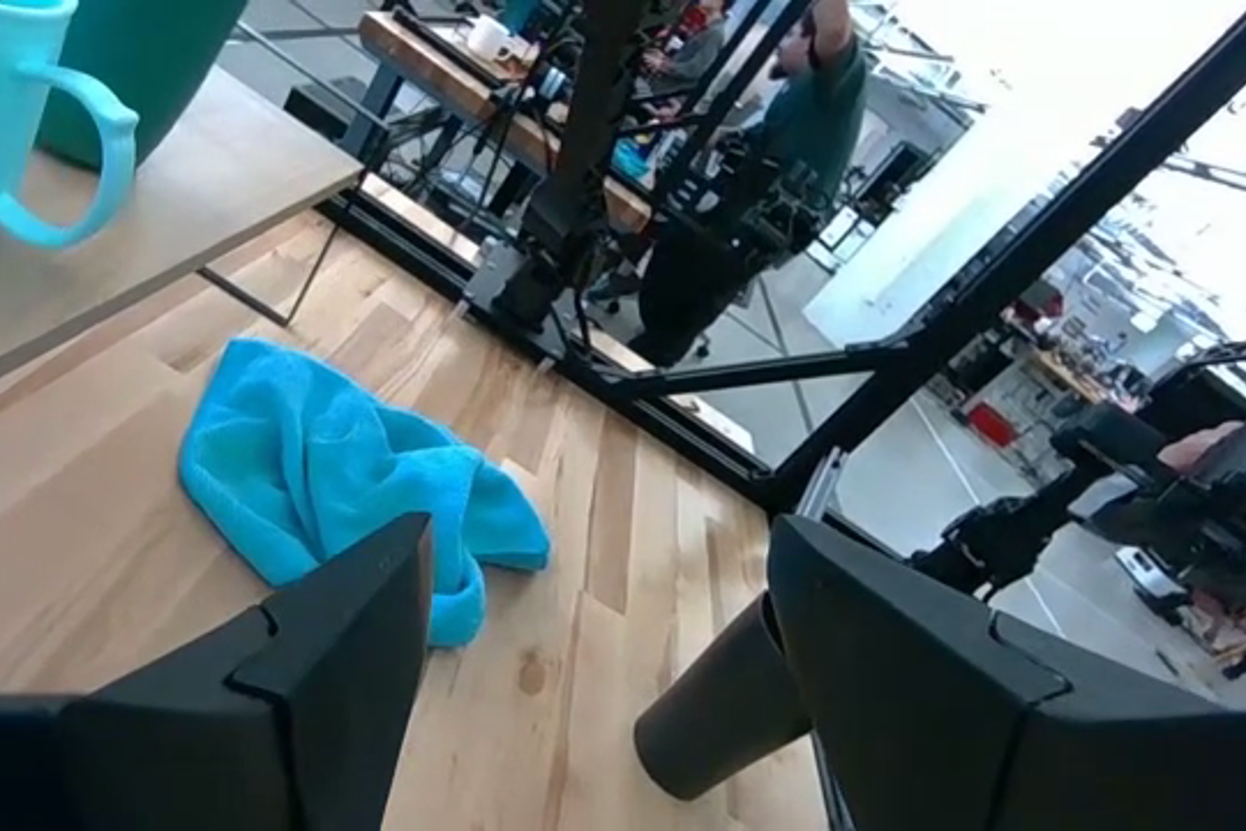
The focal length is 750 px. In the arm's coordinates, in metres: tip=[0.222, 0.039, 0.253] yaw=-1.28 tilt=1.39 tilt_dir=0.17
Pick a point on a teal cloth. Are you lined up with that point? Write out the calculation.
Teal cloth: at (308, 462)
Spot straight below the gripper: below the picture
Offset right in the picture ≈ -0.028 m
Offset up in the picture ≈ 0.286 m
Picture right, in the arm's axes = (cos(yaw), sin(yaw)) = (cos(-1.28), sin(-1.28)) = (0.287, -0.958)
Picture up, in the arm's axes = (-sin(yaw), cos(yaw)) = (0.958, 0.287)
Move = offset right · picture right + offset up · picture up = -0.028 · (0.287, -0.958) + 0.286 · (0.958, 0.287) = (0.266, 0.109) m
New position = tip + move = (0.222, 0.039) + (0.266, 0.109) = (0.488, 0.148) m
Length of the move = √(0.266² + 0.109²) = 0.287 m
Lined up (within 0.02 m)? 0.287 ≥ 0.02, so no
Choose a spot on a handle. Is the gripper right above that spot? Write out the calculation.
Handle: at (114, 118)
Spot straight below the gripper: below the picture
Offset right in the picture ≈ -0.136 m
Offset up in the picture ≈ 0.156 m
Picture right, in the arm's axes = (cos(yaw), sin(yaw)) = (cos(-1.28), sin(-1.28)) = (0.287, -0.958)
Picture up, in the arm's axes = (-sin(yaw), cos(yaw)) = (0.958, 0.287)
Move = offset right · picture right + offset up · picture up = -0.136 · (0.287, -0.958) + 0.156 · (0.958, 0.287) = (0.110, 0.175) m
New position = tip + move = (0.222, 0.039) + (0.110, 0.175) = (0.332, 0.214) m
Length of the move = √(0.110² + 0.175²) = 0.207 m
Lined up (within 0.02 m)? 0.207 ≥ 0.02, so no
